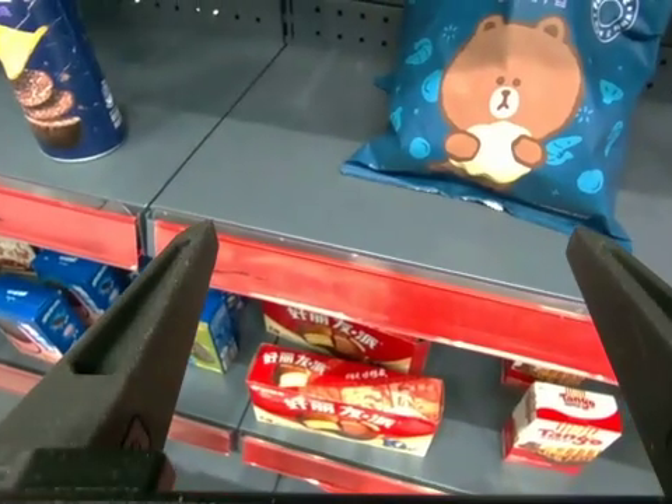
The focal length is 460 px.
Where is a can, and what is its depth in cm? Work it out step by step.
Pixel: (51, 70)
Endpoints: (13, 89), (91, 47)
Size in the image = √((91 - 13)² + (89 - 47)²) = 89 px
Real size ≈ 5.8 cm
Distance = focal length × real size / size in the image = 460 × 5.8 / 89 = 30.0 cm
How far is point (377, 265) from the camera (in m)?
0.306
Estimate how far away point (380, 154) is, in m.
0.355
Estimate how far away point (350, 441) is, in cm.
60.9
